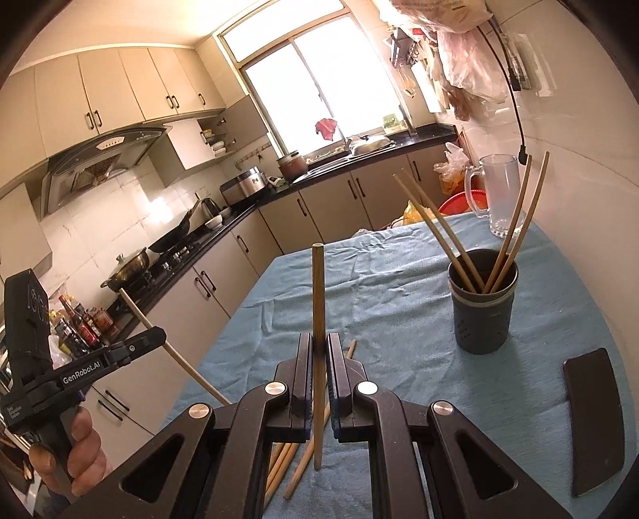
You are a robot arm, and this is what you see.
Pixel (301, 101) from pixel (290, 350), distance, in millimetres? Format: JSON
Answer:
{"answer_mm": 2074}
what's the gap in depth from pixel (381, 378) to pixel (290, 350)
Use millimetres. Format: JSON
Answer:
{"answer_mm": 111}
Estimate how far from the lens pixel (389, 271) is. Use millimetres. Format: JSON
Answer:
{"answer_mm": 446}
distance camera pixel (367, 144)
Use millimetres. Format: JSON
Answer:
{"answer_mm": 1400}
